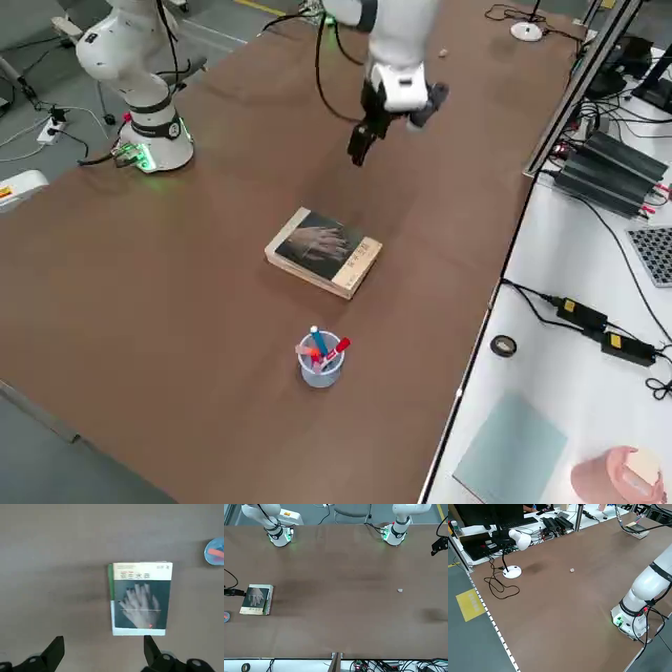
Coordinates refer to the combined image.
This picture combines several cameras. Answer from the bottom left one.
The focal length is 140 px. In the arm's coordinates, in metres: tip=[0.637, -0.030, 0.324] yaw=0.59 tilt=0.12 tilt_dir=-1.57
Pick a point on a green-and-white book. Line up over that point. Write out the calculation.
Green-and-white book: pixel (111, 588)
Spot straight below the gripper: (115, 587)
Offset right in the image ≈ -0.014 m
Offset up in the image ≈ -0.004 m
Image right, in the arm's axes = (cos(yaw), sin(yaw)) = (cos(0.59), sin(0.59)) = (0.831, 0.556)
Image up, in the arm's axes = (-sin(yaw), cos(yaw)) = (-0.556, 0.831)
Move = offset right × image right + offset up × image up = -0.014 × (0.831, 0.556) + (-0.004) × (-0.556, 0.831) = (-0.009, -0.011) m
Target = tip + move = (0.637, -0.030) + (-0.009, -0.011) = (0.628, -0.041) m
Distance to move = √((-0.009)² + (-0.011)²) = 0.014 m
Lined up before moving (within 0.02 m)? 0.014 < 0.02, so yes
